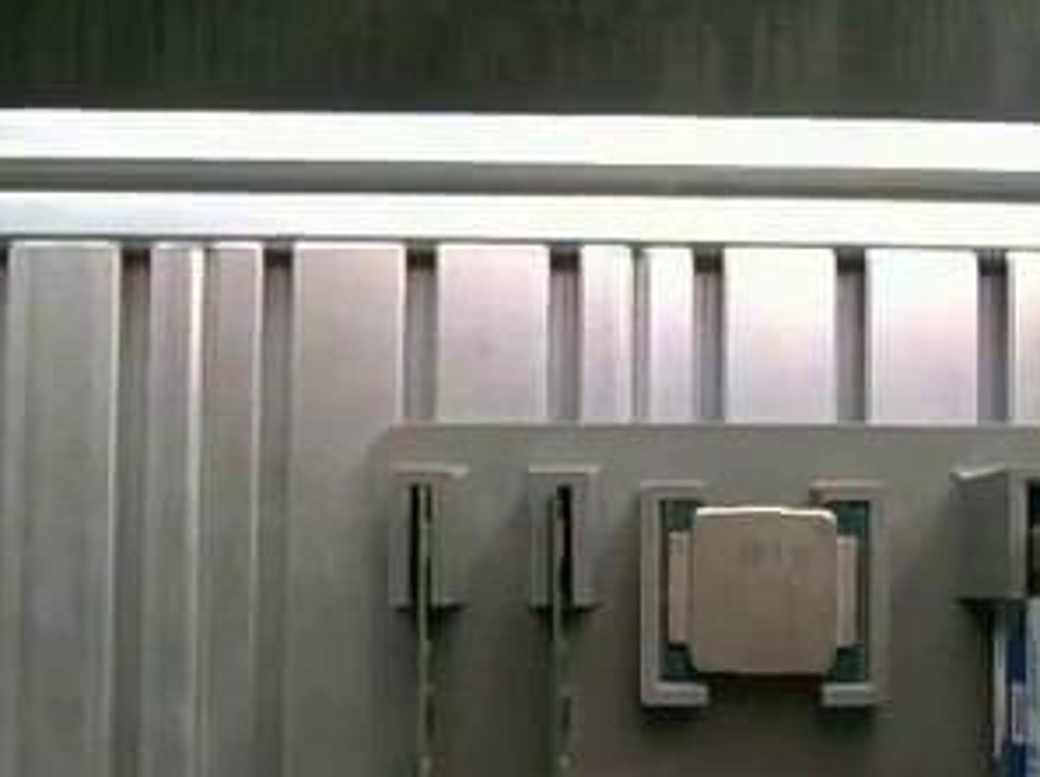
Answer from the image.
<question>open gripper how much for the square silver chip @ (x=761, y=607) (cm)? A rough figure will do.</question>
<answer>4</answer>
